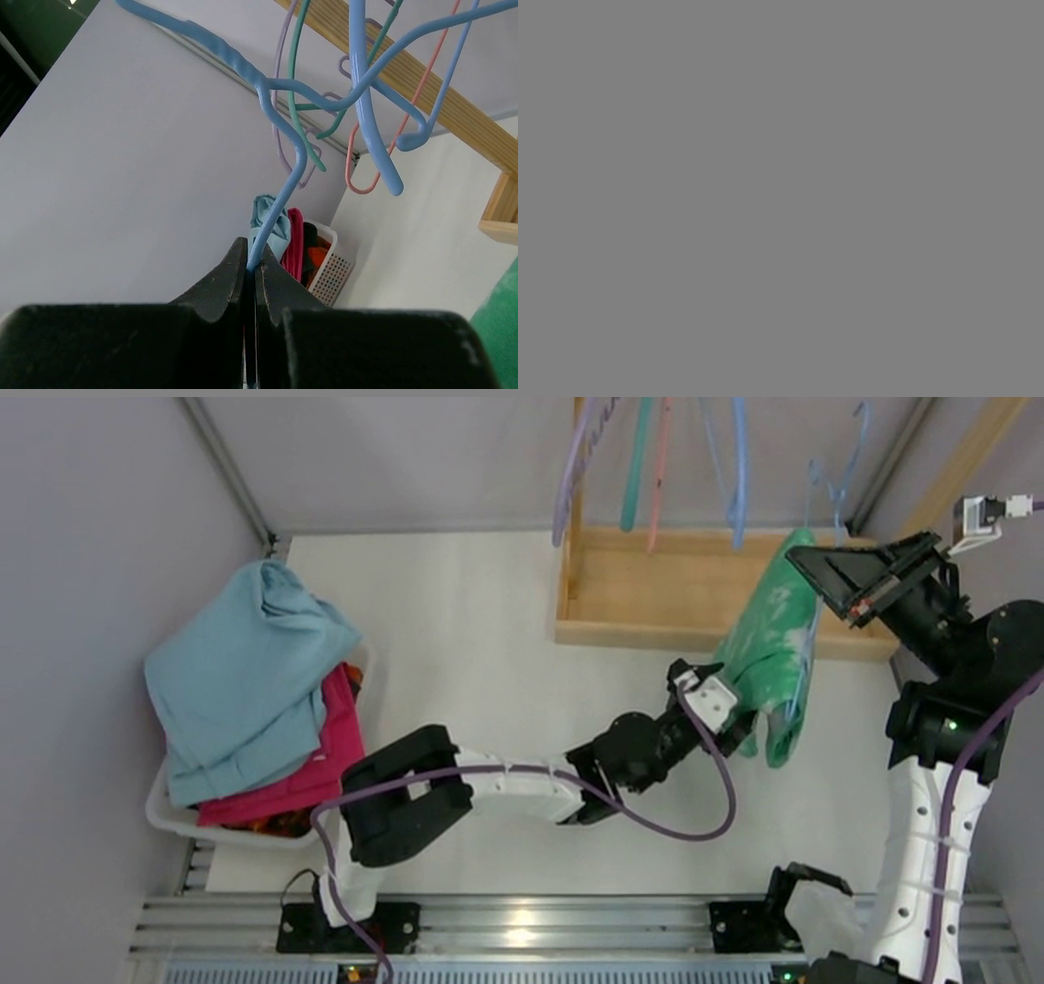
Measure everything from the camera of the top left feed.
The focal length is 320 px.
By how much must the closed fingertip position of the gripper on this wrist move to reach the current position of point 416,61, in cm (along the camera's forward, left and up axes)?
(27.6, -21.7, 20.4)

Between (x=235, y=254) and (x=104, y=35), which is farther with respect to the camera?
(x=104, y=35)

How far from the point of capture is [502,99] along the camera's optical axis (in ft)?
2.076

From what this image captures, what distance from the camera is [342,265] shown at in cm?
78.6

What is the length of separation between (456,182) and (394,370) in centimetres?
74.8

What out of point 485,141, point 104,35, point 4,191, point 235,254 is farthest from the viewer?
point 104,35

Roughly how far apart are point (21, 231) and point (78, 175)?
0.664 feet

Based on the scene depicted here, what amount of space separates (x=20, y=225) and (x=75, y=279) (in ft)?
0.652

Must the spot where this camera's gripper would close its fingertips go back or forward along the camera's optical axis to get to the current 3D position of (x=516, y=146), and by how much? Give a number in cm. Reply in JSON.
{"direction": "forward", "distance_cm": 33.7}

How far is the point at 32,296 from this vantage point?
2.715 ft

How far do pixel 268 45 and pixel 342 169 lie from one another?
51.2 centimetres

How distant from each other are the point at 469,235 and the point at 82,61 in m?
1.023

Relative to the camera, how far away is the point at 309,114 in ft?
3.405

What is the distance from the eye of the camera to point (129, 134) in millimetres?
907

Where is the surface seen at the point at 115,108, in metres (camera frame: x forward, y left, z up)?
(0.895, 0.408, 0.253)

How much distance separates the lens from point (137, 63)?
0.914 meters

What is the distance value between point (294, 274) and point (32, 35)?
253.1 centimetres

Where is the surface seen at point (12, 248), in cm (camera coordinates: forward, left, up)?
(81.4, 64.0, -13.5)

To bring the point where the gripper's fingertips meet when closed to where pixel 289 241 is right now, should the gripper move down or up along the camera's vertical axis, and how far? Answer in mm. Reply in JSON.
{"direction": "down", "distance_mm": 78}

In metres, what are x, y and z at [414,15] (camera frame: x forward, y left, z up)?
(0.561, -0.279, 0.324)

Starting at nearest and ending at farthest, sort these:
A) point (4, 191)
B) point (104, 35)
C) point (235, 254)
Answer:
point (235, 254)
point (4, 191)
point (104, 35)

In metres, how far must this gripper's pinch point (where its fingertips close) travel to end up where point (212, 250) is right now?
0.858

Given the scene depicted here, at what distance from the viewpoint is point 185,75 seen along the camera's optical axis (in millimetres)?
958

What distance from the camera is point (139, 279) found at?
0.913m

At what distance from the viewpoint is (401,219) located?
74.5 cm

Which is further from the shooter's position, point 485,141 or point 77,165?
point 77,165
